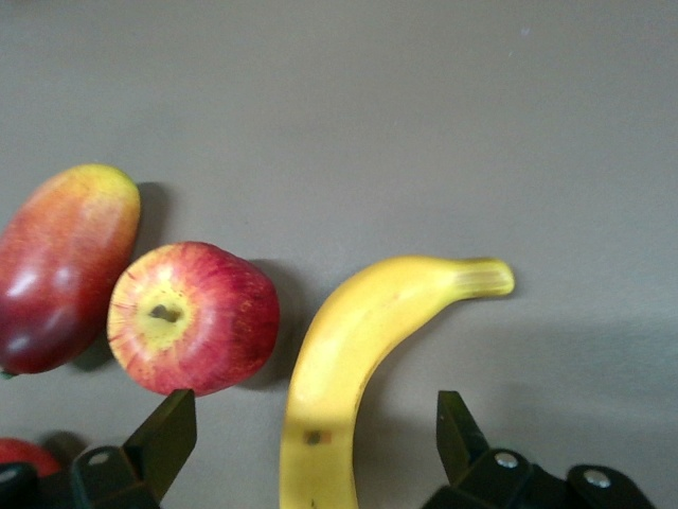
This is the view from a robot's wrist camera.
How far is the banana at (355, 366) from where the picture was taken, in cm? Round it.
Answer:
Around 18 cm.
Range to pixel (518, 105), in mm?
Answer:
It's roughly 213 mm from the lens.
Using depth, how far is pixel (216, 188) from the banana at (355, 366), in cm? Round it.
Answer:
About 14 cm.
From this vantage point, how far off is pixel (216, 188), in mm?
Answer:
I'd say 247 mm.
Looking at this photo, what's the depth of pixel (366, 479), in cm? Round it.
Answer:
20 cm from the camera.
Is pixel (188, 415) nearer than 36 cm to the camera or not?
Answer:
Yes
